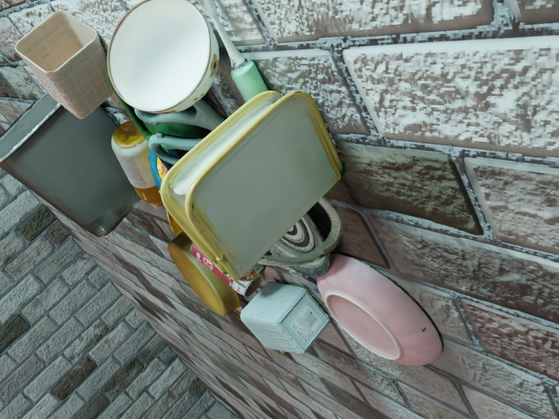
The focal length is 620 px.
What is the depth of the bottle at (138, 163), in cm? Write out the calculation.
Edge pixels: (119, 125), (159, 205)
Physical size ≈ 14.5 cm
Size in the image = sqrt((159 - 119)^2 + (205 - 125)^2) = 89 px
Depth = focal length * physical size / size in the image = 620 * 14.5 / 89 = 101.0 cm
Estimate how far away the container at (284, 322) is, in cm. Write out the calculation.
Edge pixels: (258, 291), (311, 344)
Physical size ≈ 12.2 cm
Size in the image = sqrt((311 - 258)^2 + (344 - 291)^2) = 75 px
Depth = focal length * physical size / size in the image = 620 * 12.2 / 75 = 100.9 cm
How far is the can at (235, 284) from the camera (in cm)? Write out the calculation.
Edge pixels: (190, 250), (263, 273)
Physical size ≈ 13.5 cm
Size in the image = sqrt((263 - 190)^2 + (273 - 250)^2) = 77 px
Depth = focal length * physical size / size in the image = 620 * 13.5 / 77 = 108.7 cm
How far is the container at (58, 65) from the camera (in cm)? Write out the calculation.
Edge pixels: (40, 23), (103, 102)
Physical size ≈ 14.2 cm
Size in the image = sqrt((103 - 40)^2 + (102 - 23)^2) = 101 px
Depth = focal length * physical size / size in the image = 620 * 14.2 / 101 = 87.2 cm
